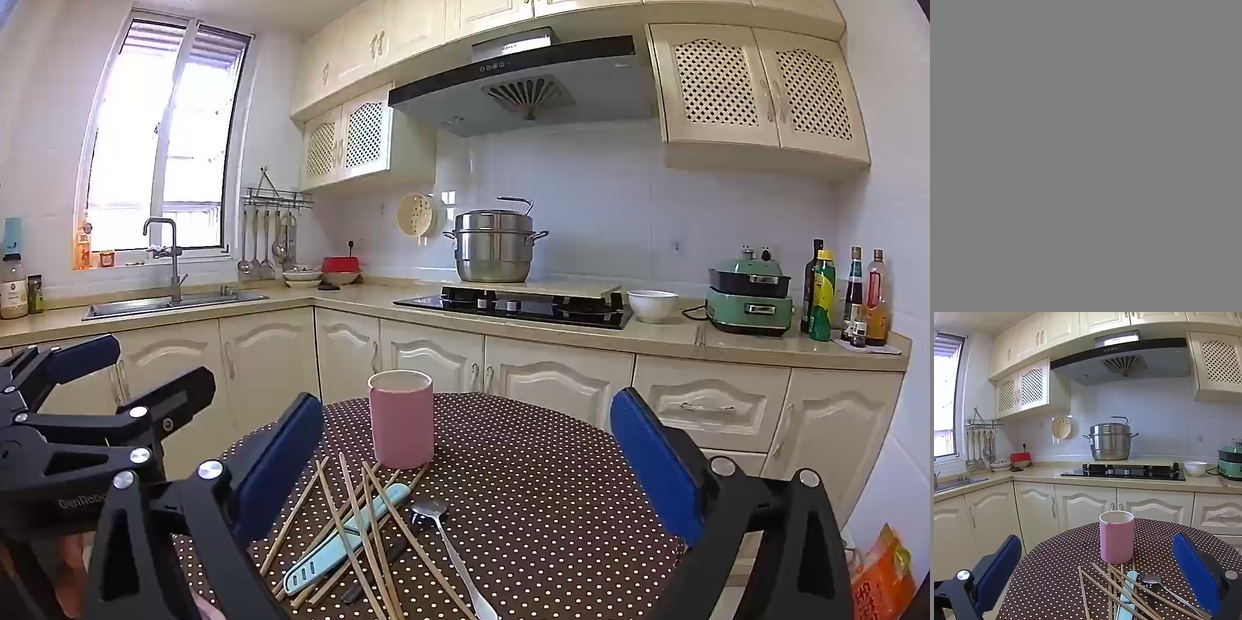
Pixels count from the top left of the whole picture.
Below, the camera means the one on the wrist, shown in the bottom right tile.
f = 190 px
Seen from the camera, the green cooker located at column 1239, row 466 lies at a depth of 76 centimetres.
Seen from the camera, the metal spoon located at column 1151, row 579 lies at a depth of 31 centimetres.
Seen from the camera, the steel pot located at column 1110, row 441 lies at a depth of 120 centimetres.
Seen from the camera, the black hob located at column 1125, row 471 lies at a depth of 106 centimetres.
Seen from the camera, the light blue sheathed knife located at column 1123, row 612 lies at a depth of 23 centimetres.
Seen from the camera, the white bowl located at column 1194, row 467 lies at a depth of 94 centimetres.
